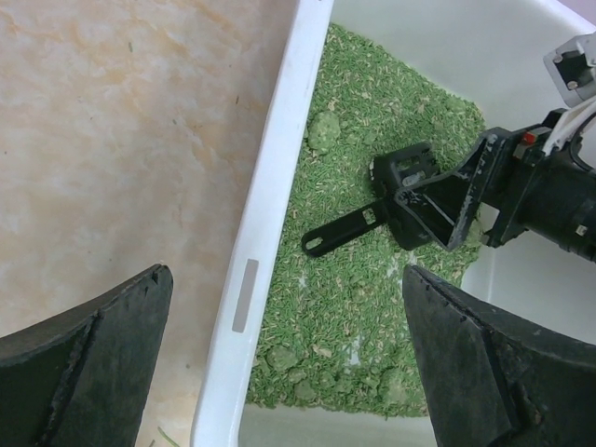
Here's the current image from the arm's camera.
Operator: Point (x=314, y=295) — depth?
Robot: Roughly 37.2 cm.
Operator: depth of point (x=563, y=74)
Robot: Roughly 27.1 cm.
Operator: Point (x=459, y=110) or point (x=365, y=138), which one's closer?
Robot: Point (x=365, y=138).
Operator: What is the depth separation between point (x=477, y=21) and point (x=419, y=71), the farther of the two?
Robot: Roughly 7.7 cm.
Operator: i need the depth for point (x=281, y=89)
Robot: Roughly 23.3 cm.
Operator: Distance of point (x=563, y=74) relative to point (x=365, y=138)?
Robot: Roughly 17.7 cm.
